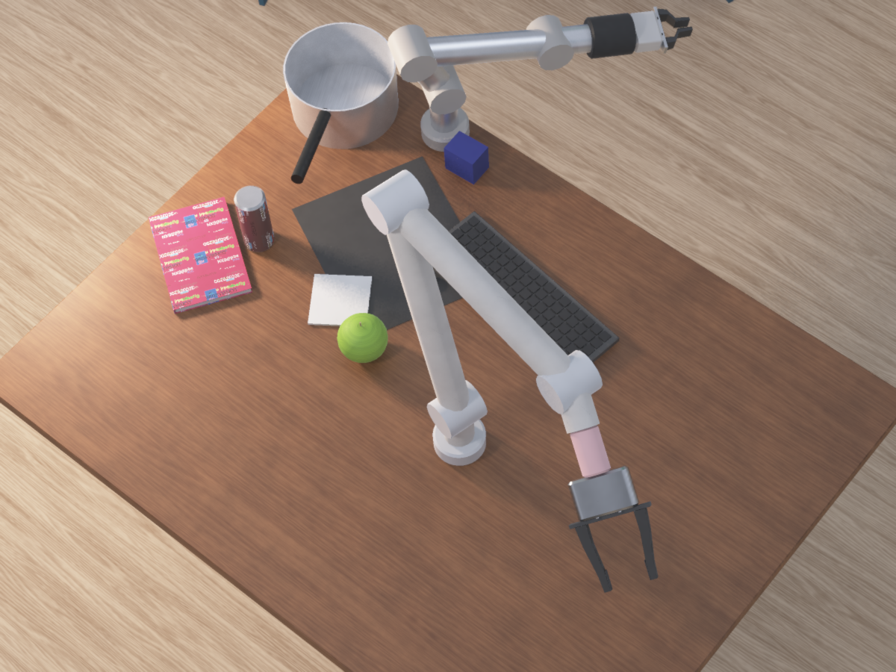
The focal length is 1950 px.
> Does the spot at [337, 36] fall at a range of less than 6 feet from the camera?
no
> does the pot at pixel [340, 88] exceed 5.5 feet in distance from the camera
yes
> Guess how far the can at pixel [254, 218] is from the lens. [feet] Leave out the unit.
10.9
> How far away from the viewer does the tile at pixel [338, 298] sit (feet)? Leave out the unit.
11.0
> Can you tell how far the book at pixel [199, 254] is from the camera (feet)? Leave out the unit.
11.1
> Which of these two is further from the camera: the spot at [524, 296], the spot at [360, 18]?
spot at [360, 18]
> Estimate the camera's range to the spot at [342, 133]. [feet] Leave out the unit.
11.4
